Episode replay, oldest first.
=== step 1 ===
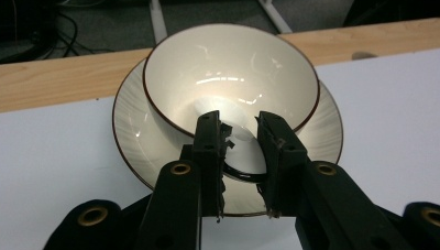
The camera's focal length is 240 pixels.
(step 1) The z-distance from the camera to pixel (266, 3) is 1.55 m.
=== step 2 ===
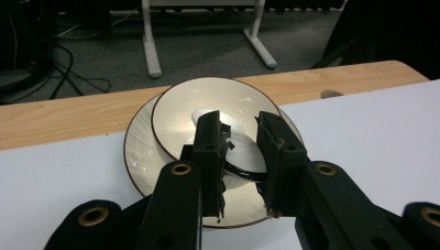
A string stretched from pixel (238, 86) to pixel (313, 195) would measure 0.18 m.
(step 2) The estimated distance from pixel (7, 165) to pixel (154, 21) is 1.80 m.
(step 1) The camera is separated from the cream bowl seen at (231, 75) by 0.20 m.
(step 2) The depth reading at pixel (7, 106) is 0.30 m.
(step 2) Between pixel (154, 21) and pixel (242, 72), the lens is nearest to pixel (242, 72).
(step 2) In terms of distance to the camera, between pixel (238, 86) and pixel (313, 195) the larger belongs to pixel (238, 86).
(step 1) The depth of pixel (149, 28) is 1.38 m.
